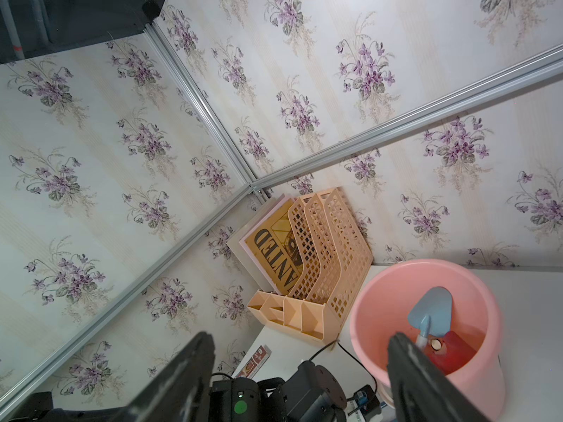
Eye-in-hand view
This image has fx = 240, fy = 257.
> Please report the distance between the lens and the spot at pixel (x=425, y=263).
415 millimetres
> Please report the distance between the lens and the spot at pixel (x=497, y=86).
362 millimetres
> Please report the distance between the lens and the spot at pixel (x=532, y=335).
394 millimetres
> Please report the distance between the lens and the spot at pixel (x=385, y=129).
491 millimetres
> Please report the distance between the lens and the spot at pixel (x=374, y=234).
735 millimetres
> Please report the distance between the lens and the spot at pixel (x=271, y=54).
606 millimetres
